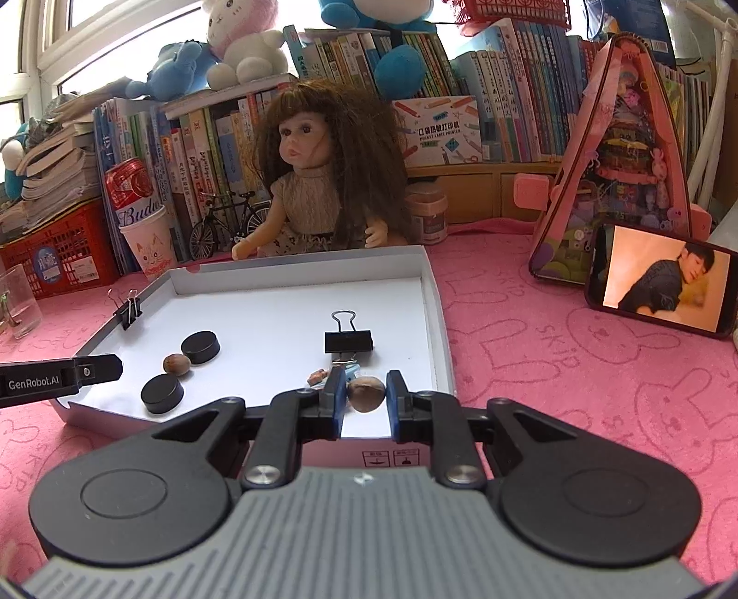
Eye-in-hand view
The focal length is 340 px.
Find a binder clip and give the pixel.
(x=348, y=342)
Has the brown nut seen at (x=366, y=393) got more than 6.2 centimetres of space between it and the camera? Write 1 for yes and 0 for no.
1
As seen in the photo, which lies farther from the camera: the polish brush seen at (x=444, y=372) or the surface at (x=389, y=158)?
Polish brush not visible
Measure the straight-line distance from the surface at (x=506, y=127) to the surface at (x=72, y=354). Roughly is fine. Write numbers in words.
Sixty-four centimetres
